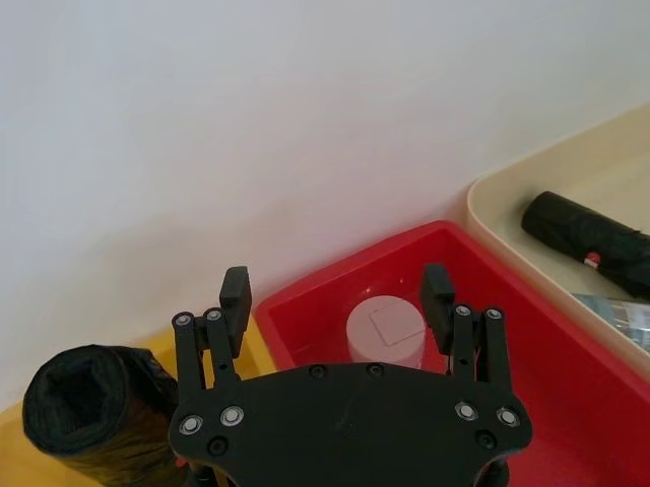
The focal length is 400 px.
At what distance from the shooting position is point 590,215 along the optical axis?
372 mm

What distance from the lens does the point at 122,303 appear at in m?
0.247

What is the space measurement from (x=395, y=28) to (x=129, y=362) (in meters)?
0.241

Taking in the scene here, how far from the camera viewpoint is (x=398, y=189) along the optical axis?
1.096ft

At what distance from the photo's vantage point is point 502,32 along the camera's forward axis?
306 mm

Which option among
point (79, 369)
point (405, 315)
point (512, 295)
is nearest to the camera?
point (79, 369)

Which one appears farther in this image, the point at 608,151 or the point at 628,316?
the point at 608,151

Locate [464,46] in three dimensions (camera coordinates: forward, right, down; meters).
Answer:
(0.292, 0.103, -0.146)

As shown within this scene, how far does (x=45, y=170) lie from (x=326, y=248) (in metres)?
0.194

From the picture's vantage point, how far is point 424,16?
259 millimetres

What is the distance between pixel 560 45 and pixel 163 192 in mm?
355

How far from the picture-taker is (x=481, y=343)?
0.146m

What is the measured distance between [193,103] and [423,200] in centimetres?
22.0

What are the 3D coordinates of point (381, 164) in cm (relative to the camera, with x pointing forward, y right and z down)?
(30.8, 4.4, -6.2)

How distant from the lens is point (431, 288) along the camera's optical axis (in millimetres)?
164

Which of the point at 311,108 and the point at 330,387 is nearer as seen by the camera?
the point at 330,387

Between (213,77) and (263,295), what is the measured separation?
16.4 centimetres

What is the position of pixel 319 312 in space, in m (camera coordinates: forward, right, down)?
(0.330, -0.004, 0.056)

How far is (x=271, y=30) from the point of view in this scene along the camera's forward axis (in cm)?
21.2

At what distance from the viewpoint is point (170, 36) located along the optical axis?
0.188 metres

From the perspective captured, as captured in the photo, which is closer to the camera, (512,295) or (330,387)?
(330,387)

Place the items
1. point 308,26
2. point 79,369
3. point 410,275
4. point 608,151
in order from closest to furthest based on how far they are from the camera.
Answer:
1. point 79,369
2. point 308,26
3. point 410,275
4. point 608,151

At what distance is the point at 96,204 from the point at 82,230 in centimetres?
1.7
